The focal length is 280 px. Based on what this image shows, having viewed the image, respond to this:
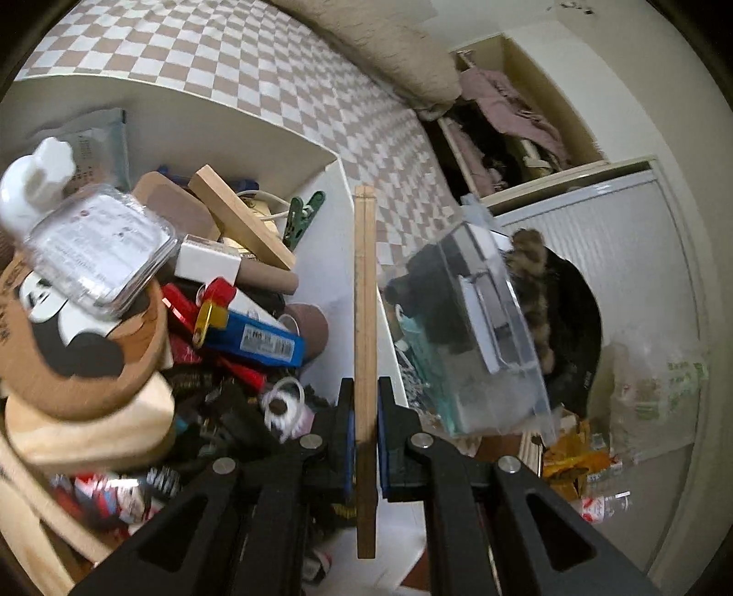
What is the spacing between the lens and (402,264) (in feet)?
1.05

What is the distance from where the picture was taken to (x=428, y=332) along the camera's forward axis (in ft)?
0.96

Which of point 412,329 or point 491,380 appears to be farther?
point 412,329

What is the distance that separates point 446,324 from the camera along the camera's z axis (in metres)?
0.28

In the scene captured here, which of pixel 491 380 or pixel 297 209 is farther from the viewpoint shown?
pixel 491 380

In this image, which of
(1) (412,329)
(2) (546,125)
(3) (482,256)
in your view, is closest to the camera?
(3) (482,256)

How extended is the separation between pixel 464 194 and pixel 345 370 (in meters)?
0.96

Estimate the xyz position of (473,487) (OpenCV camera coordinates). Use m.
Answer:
(0.030, 0.047, 0.062)

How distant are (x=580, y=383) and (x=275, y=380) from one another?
36.7 cm

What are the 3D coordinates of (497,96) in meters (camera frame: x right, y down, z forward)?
(0.513, -0.837, 0.746)

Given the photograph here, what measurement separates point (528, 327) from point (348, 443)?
185mm

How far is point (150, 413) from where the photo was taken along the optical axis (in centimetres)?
7.9

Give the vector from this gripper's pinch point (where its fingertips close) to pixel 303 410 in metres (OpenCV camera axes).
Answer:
(-0.036, 0.022, 0.027)

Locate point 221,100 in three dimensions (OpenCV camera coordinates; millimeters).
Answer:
(-172, -259, 235)

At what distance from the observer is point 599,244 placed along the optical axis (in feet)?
2.09

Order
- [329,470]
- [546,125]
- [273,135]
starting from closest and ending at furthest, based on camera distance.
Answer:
1. [329,470]
2. [273,135]
3. [546,125]

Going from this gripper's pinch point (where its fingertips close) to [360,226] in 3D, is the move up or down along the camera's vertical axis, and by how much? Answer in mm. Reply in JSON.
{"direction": "up", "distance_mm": 67}

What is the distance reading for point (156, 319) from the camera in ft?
0.32

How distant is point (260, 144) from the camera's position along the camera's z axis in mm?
153

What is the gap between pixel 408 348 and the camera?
306 mm

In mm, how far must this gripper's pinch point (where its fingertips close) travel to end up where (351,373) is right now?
65

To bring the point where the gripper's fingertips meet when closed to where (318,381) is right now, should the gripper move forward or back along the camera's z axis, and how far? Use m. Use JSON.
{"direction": "forward", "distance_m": 0.078}

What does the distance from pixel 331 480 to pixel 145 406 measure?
0.08m

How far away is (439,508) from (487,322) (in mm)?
200

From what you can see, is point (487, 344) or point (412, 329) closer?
point (487, 344)

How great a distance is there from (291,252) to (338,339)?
77 millimetres

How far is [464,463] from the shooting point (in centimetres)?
6.8
